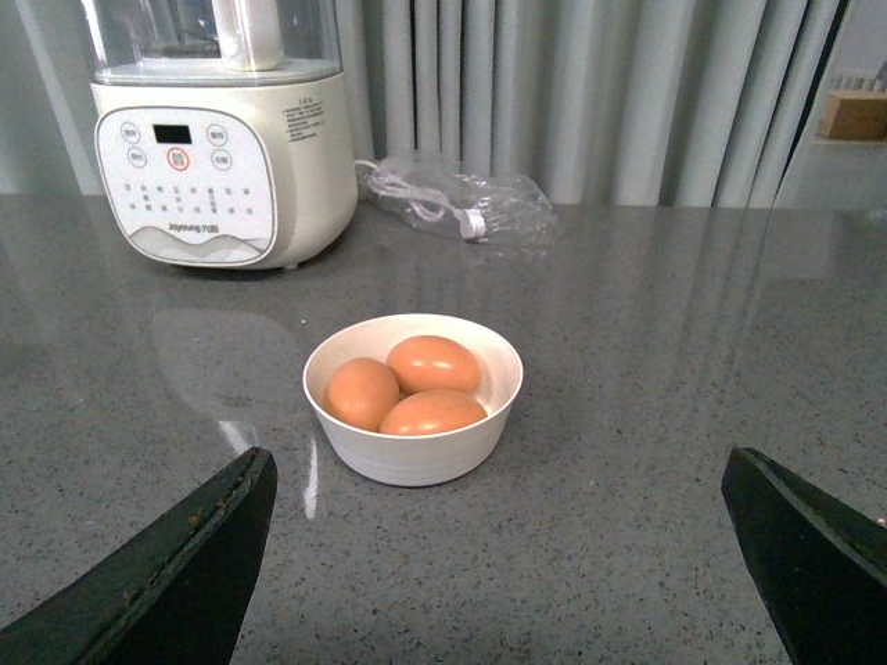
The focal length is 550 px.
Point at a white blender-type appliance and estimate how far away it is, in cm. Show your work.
Location: (223, 132)
Edges: (95, 141), (346, 117)
Size in pixels = sqrt((346 - 95)^2 + (141 - 117)^2) = 252 px
Physical size: about 21.3 cm
Depth = focal length * physical size / size in pixels = 550 * 21.3 / 252 = 46.5 cm
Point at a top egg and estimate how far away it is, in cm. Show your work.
Location: (426, 360)
Edges: (388, 365), (477, 363)
Size in pixels = sqrt((477 - 388)^2 + (365 - 363)^2) = 89 px
Physical size: about 5.3 cm
Depth = focal length * physical size / size in pixels = 550 * 5.3 / 89 = 32.8 cm
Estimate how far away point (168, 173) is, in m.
0.449
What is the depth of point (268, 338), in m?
0.422
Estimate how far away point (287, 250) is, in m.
0.494
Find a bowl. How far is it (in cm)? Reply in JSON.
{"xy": [426, 460], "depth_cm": 27.0}
